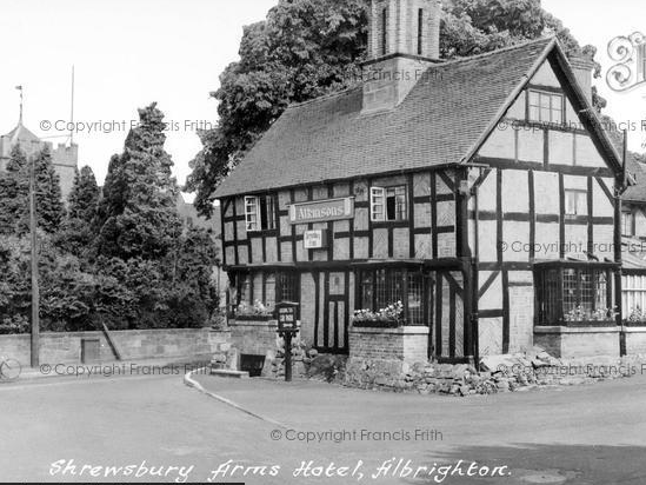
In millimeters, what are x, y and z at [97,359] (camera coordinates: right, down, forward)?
(-9081, 4710, 38905)

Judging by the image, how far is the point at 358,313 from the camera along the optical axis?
81.1 ft

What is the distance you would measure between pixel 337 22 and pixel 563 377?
58.5 ft

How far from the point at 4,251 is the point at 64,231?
407 inches

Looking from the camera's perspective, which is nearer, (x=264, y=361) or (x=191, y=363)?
(x=264, y=361)

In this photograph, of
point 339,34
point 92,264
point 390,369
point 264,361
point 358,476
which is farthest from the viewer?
point 92,264

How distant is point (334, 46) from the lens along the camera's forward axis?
123ft

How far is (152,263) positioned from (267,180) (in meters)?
14.9

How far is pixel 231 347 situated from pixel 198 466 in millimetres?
16469

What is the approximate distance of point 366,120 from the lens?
28.4 m

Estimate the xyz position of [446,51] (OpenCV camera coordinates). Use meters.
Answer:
(4.92, -7.62, 38.10)

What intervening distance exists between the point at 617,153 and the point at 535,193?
3.35 m

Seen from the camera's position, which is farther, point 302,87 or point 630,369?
point 302,87

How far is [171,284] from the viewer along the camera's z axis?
4366cm

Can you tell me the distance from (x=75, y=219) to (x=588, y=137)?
104ft

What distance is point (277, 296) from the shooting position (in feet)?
93.3

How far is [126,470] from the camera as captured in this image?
41.5 feet

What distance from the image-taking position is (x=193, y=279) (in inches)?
1751

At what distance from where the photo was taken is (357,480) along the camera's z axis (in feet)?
39.2

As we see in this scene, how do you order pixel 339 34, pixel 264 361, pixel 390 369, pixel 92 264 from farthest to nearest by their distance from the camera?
1. pixel 92 264
2. pixel 339 34
3. pixel 264 361
4. pixel 390 369

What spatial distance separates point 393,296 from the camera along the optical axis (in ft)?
80.2

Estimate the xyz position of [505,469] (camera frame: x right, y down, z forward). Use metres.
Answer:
(2.37, 2.94, 12.37)

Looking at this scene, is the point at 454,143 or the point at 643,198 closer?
the point at 454,143
